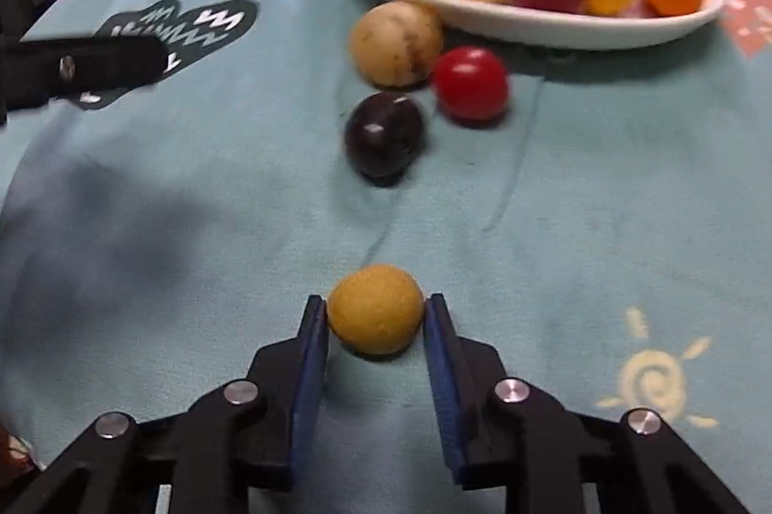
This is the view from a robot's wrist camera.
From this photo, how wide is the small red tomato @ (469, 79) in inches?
1.2 inches
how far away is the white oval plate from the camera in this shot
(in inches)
6.6 inches
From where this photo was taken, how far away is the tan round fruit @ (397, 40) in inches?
7.0 inches
